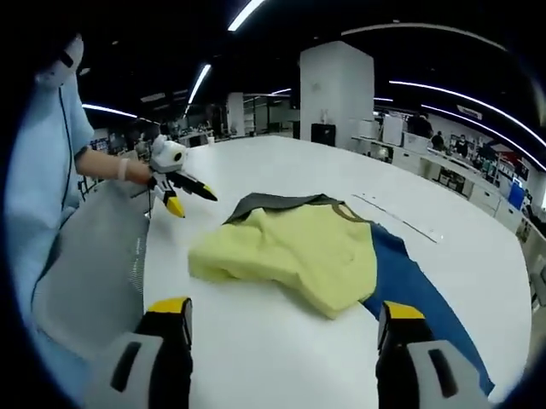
Prompt: distance from camera to the spot at pixel (x=266, y=342)? I need it in cm. Tell me briefly.
Response: 17.2 centimeters, roughly.

Prompt: The spot at pixel (x=336, y=319) to the spot at pixel (x=266, y=342), how far? I need it in cm. Answer in a sentence.
Response: They're about 9.2 centimeters apart.

Prompt: How far off is the spot at pixel (x=203, y=120) from whoever took this picture? I need it in cm. Answer in a sentence.
Response: It's about 497.1 centimeters away.

Prompt: What's the distance to the spot at pixel (x=351, y=117) from the camera position? I need it in cm. Tell me briefly.
Response: Estimated at 243.5 centimeters.

